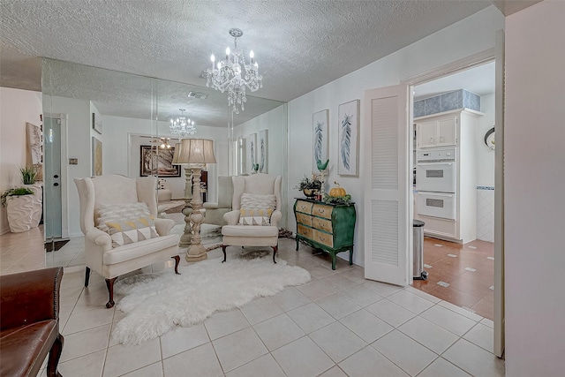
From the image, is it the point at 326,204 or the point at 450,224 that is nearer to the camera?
the point at 326,204

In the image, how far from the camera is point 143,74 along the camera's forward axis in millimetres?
3412

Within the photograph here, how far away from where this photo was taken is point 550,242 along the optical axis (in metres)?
1.19

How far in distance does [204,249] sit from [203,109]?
2.29 m

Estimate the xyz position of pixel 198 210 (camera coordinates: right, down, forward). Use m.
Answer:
(-1.23, 0.32, 3.50)

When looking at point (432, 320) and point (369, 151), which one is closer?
point (432, 320)

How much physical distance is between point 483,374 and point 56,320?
2.47m

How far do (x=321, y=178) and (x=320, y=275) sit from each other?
147 cm

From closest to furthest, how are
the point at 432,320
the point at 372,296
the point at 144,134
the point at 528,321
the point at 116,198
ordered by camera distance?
the point at 528,321 < the point at 432,320 < the point at 372,296 < the point at 116,198 < the point at 144,134

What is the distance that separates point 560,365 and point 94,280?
390 centimetres

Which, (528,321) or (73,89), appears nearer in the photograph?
(528,321)

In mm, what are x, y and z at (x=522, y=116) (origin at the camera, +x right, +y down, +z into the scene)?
(1259, -376, 1266)

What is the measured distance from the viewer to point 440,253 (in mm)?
3727

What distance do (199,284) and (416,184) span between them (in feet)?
14.3

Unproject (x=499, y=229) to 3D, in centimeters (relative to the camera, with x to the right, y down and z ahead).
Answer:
(148, 28, 164)

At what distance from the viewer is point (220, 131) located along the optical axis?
4160 millimetres

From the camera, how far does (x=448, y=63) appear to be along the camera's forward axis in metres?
2.30

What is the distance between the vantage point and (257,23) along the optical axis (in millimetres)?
2248

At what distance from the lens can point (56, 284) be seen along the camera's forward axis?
1302 millimetres

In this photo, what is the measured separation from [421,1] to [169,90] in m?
3.36

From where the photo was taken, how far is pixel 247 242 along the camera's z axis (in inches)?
127

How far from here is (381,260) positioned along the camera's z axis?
9.04 ft

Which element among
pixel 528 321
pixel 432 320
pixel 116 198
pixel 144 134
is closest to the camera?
pixel 528 321
